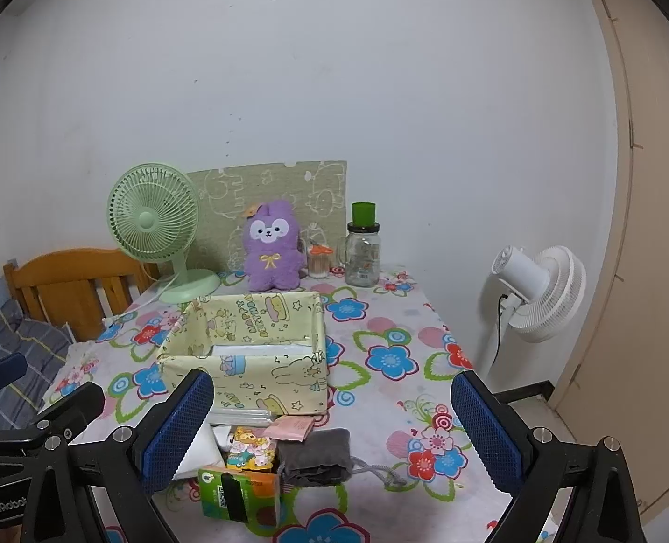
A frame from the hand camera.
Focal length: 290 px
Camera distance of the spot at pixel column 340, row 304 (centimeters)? 58 centimeters
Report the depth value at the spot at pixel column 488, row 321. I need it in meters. 0.88 meters
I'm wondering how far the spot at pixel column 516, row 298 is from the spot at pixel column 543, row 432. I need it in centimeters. 75 centimeters
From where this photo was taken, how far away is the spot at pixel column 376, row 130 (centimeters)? 66 centimeters
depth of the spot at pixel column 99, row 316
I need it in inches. 30 inches
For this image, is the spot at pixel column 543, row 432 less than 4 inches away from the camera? yes
